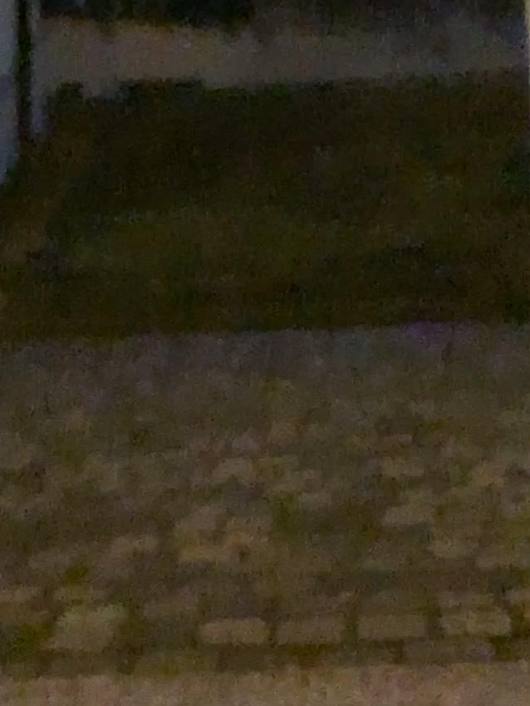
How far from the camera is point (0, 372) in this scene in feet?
15.0

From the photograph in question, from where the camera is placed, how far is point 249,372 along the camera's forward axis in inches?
171

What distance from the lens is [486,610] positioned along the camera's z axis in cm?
181

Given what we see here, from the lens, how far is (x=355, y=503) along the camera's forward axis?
2.51m

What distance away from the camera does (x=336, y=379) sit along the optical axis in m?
4.13

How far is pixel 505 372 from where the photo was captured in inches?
163

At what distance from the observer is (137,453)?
3.10m

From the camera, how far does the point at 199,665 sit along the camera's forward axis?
5.36ft
